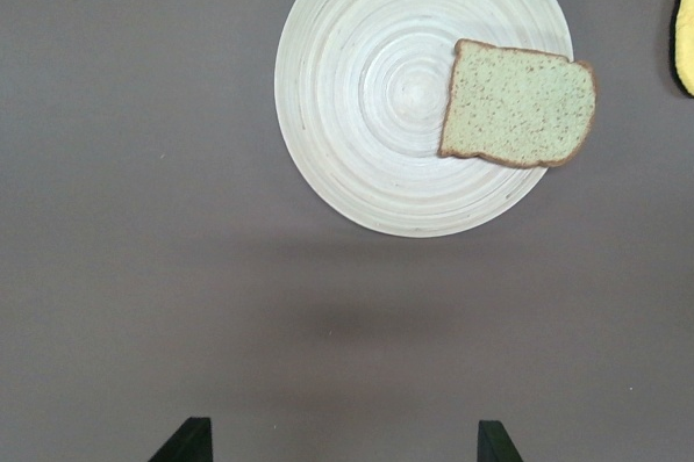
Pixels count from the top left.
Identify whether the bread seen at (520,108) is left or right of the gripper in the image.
Right.
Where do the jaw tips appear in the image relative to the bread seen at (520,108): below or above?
Below.
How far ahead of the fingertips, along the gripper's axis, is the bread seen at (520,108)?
29.9 centimeters.
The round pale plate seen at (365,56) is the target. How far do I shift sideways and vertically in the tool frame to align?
Left: 0.1 centimeters, up: 24.5 centimeters.
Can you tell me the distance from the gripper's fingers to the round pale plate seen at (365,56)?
40.9 centimeters.
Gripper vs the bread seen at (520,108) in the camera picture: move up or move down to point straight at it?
Up.
